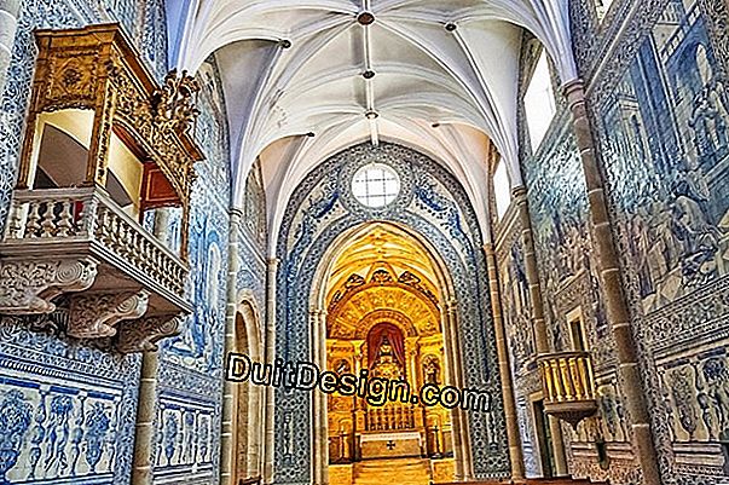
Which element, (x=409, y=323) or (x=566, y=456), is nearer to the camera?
(x=566, y=456)

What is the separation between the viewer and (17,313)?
191 inches

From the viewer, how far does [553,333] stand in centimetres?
1103

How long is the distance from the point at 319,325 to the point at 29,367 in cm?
1189

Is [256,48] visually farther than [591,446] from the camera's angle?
Yes

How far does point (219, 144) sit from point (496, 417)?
9.91 m

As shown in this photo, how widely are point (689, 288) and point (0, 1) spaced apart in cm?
715

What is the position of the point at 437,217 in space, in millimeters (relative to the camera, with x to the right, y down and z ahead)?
(2176, -762, 17359)

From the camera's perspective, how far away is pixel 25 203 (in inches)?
201

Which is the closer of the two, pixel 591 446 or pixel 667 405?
pixel 667 405

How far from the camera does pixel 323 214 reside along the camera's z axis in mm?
17406

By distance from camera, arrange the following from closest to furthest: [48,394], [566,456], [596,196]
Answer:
[48,394]
[596,196]
[566,456]

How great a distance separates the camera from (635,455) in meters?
7.54

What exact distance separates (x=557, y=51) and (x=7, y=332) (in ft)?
27.8

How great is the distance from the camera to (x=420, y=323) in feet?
99.2

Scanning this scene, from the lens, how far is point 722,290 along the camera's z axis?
5.50m

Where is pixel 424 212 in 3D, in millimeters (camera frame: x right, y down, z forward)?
(1818, -909, 17406)

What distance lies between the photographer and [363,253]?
24406 mm

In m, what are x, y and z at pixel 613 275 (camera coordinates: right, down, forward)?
(3.40, 0.45, 7.91)

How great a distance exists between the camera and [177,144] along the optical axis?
7.32 metres

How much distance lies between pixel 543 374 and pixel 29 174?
301 inches

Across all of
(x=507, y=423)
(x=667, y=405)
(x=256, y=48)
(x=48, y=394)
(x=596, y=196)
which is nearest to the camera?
(x=48, y=394)

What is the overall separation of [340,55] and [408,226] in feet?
18.7
